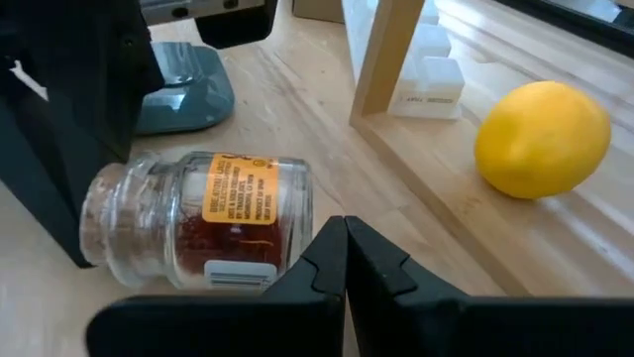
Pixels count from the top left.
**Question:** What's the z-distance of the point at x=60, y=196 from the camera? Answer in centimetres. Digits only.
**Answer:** 9.6

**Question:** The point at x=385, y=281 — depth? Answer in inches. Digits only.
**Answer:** 2.5

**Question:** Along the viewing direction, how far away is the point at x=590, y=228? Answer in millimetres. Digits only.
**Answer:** 152

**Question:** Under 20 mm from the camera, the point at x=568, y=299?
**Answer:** no

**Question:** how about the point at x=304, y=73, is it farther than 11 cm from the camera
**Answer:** yes

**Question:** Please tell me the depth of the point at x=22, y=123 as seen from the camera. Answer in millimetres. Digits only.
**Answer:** 94

